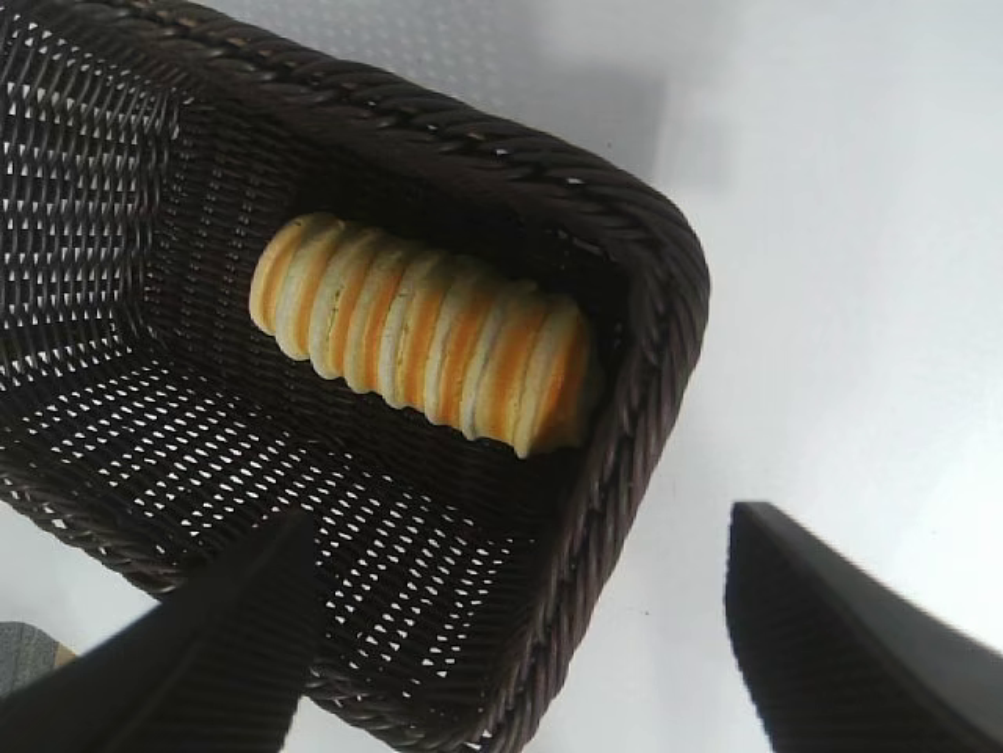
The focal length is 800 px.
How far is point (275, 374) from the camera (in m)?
0.340
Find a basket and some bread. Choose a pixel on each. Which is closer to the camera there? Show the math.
Basket: at (168, 129), depth: about 33.8 cm
Bread: at (458, 344), depth: about 26.4 cm
Depths: 26.4 < 33.8
Closer: bread
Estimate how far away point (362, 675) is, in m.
0.253
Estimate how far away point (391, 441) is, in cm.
32.4
